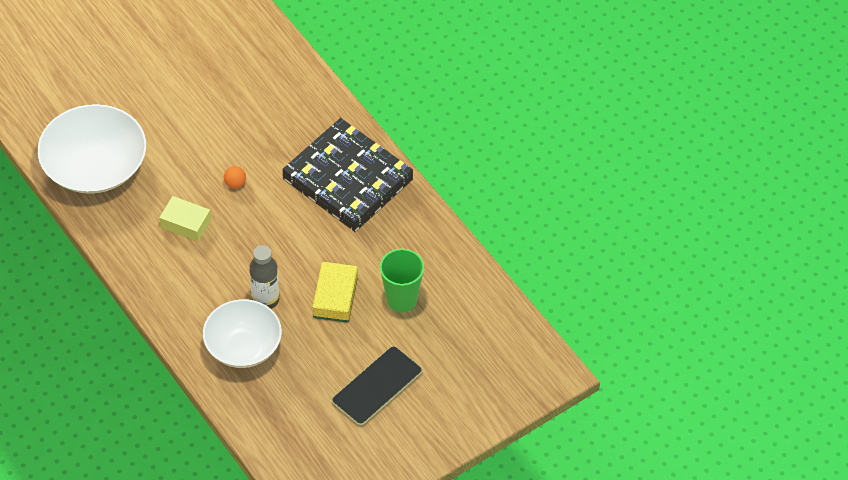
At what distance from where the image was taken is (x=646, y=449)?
17.301ft

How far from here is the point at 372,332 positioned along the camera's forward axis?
4.462 m

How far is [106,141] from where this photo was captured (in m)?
4.680

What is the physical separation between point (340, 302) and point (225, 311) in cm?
19.6

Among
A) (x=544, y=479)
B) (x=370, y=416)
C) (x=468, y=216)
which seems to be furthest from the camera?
(x=468, y=216)

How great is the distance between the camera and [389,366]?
441.4 centimetres

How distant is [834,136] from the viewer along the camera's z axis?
572.6cm

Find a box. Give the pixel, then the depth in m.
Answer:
[347,174], 4.610 m

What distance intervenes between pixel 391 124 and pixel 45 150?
126.3 centimetres

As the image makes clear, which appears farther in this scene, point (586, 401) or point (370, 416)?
point (586, 401)

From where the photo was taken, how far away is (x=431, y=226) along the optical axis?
458.8 centimetres

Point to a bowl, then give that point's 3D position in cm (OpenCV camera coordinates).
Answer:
[242, 333], at (-30.9, 15.9, 445.4)

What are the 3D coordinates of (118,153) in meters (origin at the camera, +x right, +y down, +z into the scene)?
(-0.545, -0.154, 4.667)

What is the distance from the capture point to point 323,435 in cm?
434.6

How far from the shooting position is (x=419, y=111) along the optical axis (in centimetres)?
575.7

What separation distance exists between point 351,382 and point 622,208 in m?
1.369

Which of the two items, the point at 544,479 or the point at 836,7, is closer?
the point at 544,479

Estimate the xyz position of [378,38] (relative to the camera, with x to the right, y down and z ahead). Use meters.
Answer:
(-0.102, -0.452, 5.873)

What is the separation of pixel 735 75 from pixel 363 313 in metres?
1.632
